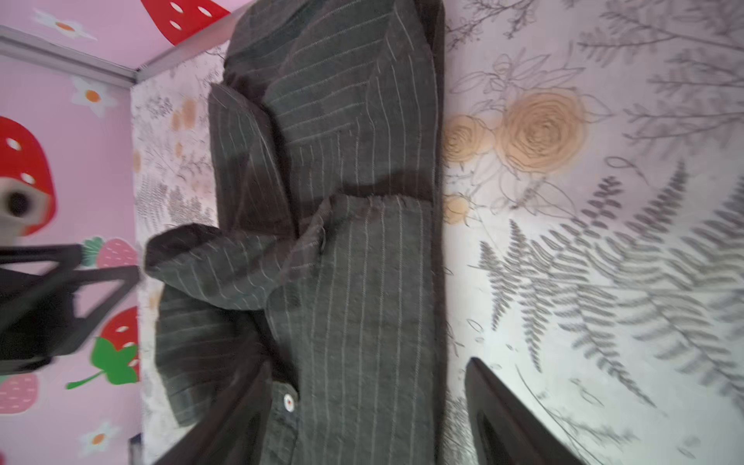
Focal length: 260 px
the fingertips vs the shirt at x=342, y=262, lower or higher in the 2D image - lower
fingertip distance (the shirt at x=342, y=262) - 0.08 m
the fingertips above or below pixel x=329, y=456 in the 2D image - above
